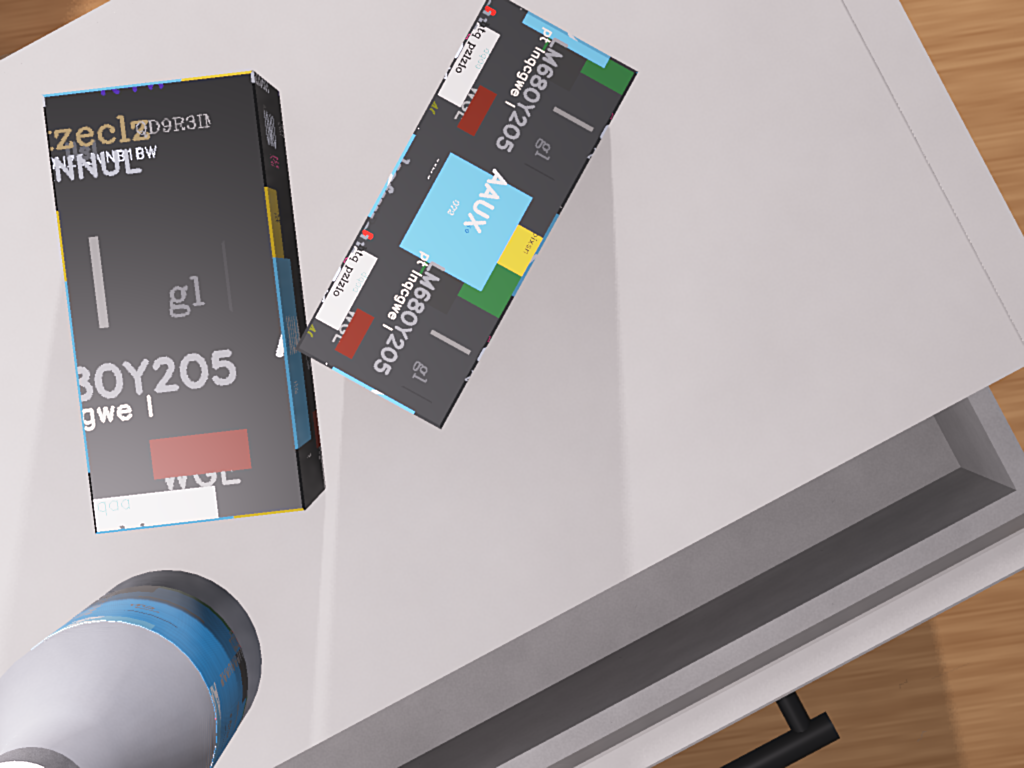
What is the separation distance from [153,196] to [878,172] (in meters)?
0.232

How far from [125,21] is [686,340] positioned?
20.5 cm

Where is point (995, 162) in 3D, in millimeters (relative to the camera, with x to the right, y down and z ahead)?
(246, -112, 1204)

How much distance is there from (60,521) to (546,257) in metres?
0.177

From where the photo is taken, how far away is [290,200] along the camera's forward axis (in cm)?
74.8

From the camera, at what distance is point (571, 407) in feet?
2.483

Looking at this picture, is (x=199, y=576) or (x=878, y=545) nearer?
(x=199, y=576)

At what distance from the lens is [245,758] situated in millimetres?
762

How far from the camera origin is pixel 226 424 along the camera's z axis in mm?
682

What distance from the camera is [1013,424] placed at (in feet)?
3.969

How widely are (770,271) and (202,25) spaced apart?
19.7 cm

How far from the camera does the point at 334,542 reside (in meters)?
0.759

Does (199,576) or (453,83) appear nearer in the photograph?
(453,83)

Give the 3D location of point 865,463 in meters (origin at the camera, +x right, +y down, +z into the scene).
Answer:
(0.134, 0.030, 0.900)

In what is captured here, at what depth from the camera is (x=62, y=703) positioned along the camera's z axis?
1.928 ft

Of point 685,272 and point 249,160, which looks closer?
point 249,160

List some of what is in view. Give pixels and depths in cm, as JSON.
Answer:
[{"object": "box", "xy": [466, 210], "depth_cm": 57.6}]

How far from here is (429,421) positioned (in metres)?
0.579
